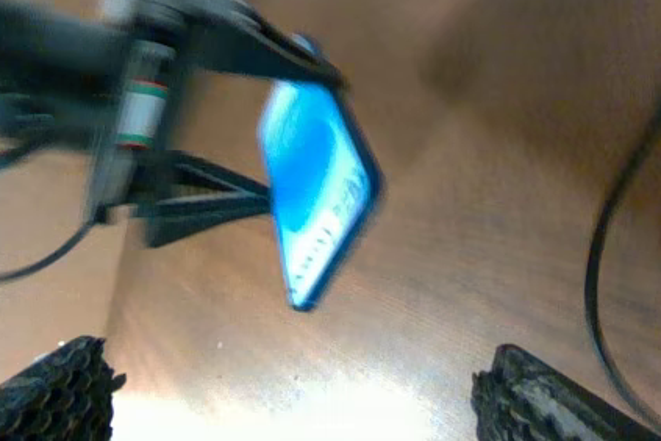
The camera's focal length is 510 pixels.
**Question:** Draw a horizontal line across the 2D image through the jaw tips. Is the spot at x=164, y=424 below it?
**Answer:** yes

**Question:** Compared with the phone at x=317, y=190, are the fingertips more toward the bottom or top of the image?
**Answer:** bottom

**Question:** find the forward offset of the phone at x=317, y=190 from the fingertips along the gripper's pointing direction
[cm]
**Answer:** ~13.0cm

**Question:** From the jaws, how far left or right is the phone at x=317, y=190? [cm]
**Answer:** 0.7cm to the right

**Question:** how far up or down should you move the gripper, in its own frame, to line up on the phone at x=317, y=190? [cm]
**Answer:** 2.6cm down

